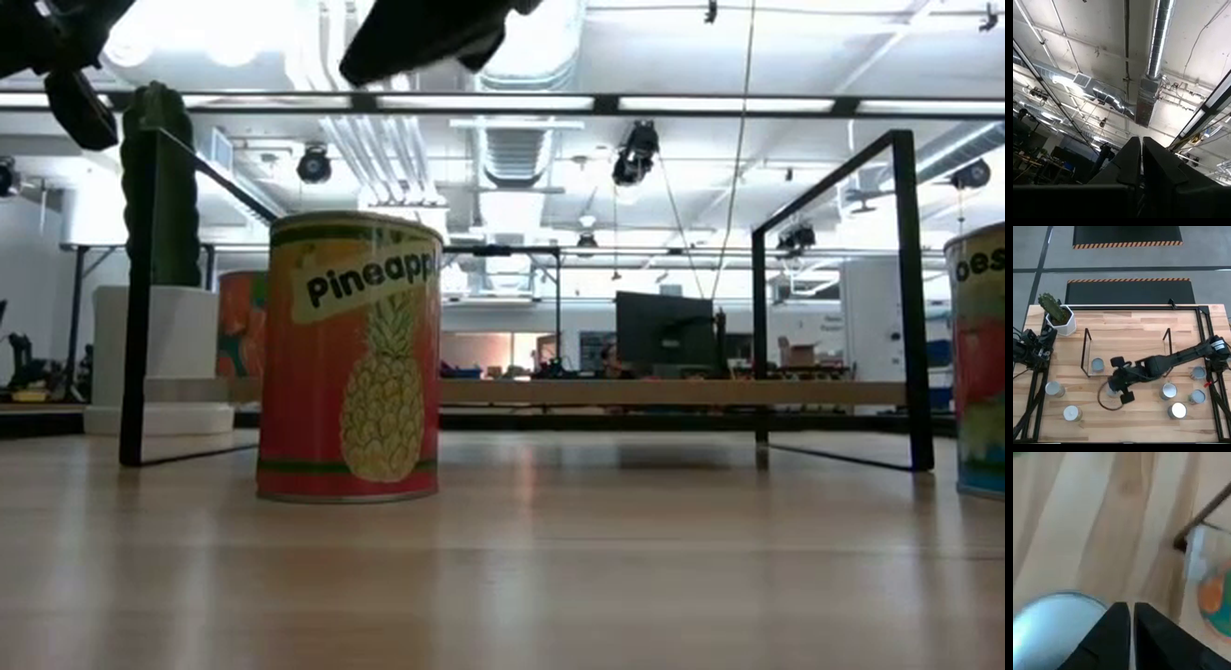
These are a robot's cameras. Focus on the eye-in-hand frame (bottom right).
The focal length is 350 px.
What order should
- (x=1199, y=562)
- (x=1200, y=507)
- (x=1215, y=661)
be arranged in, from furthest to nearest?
(x=1200, y=507) → (x=1199, y=562) → (x=1215, y=661)

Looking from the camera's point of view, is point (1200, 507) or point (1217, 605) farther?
point (1200, 507)

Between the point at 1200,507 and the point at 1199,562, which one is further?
the point at 1200,507

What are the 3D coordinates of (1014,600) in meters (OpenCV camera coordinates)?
(-0.083, 0.030, 0.264)

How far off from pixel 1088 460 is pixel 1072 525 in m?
0.070

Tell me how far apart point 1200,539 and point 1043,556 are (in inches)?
4.94

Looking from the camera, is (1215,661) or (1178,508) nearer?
(1215,661)

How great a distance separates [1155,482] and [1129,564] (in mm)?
90

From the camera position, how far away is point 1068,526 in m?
0.297

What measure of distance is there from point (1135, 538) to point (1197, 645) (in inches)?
9.30

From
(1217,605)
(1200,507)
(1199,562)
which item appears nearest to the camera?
(1217,605)

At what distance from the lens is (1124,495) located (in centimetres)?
32.2

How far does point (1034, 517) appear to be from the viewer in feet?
0.955

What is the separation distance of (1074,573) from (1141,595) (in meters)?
0.059

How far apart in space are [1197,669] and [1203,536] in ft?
0.719

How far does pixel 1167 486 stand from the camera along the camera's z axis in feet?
1.108

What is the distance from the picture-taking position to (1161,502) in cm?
32.9

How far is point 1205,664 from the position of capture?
0.069 m

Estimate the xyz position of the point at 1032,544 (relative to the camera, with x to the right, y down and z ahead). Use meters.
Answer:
(-0.073, -0.014, 0.283)

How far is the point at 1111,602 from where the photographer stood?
28.4 centimetres

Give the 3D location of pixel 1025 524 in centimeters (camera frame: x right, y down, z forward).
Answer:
(-8.1, -3.1, 28.7)

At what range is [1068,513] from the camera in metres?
0.301

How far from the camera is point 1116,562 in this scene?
29.7cm
